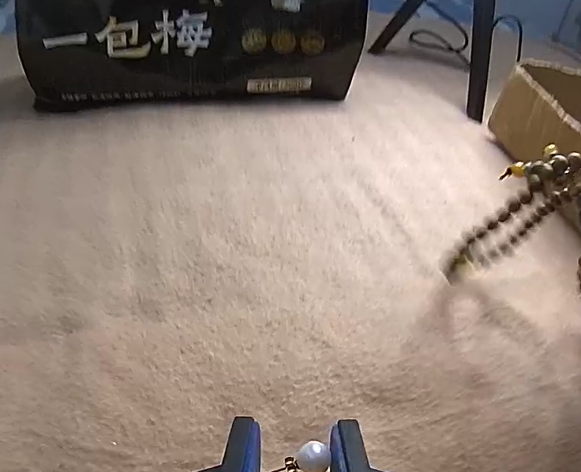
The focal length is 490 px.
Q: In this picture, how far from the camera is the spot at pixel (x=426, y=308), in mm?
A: roughly 219 millimetres
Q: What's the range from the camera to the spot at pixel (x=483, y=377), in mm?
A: roughly 193 millimetres
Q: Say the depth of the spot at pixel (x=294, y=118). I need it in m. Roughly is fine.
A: roughly 0.33 metres
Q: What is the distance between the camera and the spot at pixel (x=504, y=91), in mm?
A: roughly 329 millimetres
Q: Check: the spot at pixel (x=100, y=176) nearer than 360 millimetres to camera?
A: yes
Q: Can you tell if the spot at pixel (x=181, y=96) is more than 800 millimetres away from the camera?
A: no
